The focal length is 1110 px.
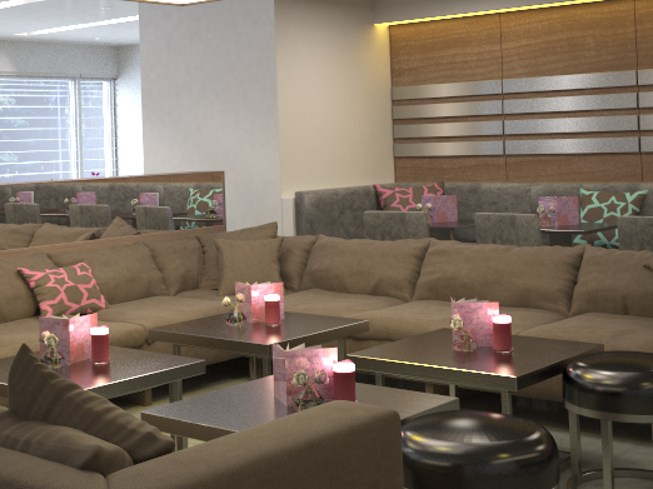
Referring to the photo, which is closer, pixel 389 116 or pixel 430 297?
pixel 430 297

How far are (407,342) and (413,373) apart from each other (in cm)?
39

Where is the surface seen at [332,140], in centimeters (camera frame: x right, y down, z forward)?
(4, -70, 743)

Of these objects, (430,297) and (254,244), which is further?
(254,244)

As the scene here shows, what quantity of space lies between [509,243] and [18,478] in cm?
427

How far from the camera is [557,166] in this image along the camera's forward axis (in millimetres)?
7280

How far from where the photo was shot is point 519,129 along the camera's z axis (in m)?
7.39

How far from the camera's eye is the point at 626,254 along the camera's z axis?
4871 millimetres

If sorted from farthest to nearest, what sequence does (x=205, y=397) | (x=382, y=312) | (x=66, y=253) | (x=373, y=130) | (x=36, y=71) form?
(x=36, y=71), (x=373, y=130), (x=66, y=253), (x=382, y=312), (x=205, y=397)

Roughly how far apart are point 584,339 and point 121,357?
5.80 feet

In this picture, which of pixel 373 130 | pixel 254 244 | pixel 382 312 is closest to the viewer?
pixel 382 312

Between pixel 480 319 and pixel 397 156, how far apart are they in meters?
3.98

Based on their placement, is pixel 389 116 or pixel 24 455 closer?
pixel 24 455

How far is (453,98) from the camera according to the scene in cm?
768

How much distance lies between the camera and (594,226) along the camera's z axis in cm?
618

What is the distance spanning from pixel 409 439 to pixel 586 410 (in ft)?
3.19

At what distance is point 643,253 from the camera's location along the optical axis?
4853mm

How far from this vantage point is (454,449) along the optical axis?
280 cm

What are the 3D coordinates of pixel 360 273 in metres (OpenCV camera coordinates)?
(0.17, 0.14, 5.59)

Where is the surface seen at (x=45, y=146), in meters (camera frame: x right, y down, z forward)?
(-3.54, -1.21, 13.67)

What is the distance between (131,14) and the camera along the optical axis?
1084 cm

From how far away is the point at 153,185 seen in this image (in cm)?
612

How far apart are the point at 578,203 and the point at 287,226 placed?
70.9 inches
